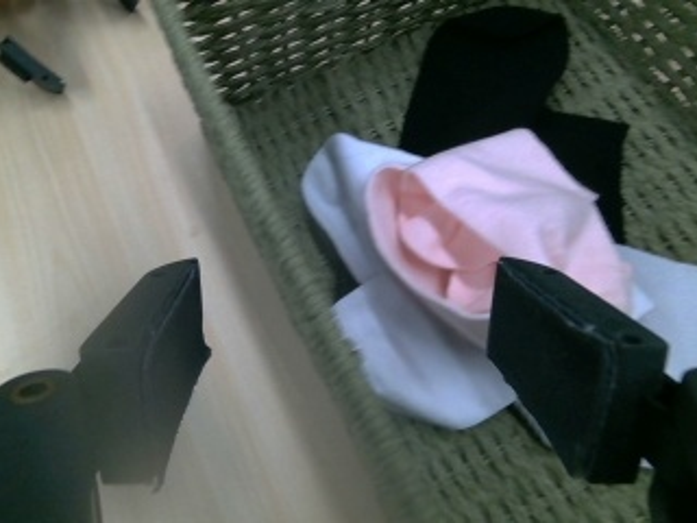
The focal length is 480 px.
What's the distance to pixel 491,439 from the camera position?
1) 22.9 cm 2) 13.9 cm
1)
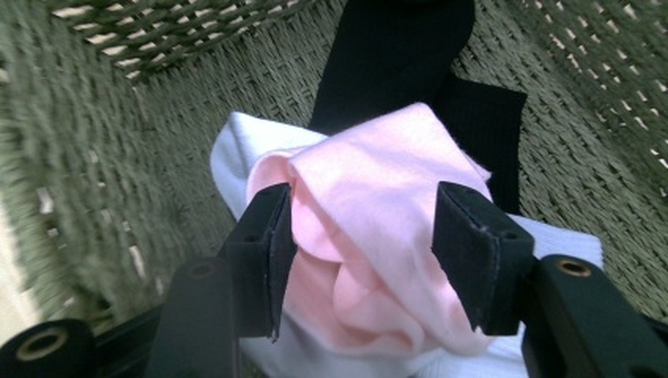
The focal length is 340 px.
What's the distance to pixel 637,281 from the camera position?
1) 70.8 cm 2) 9.3 cm 3) 18.3 cm 4) 36.0 cm
3)
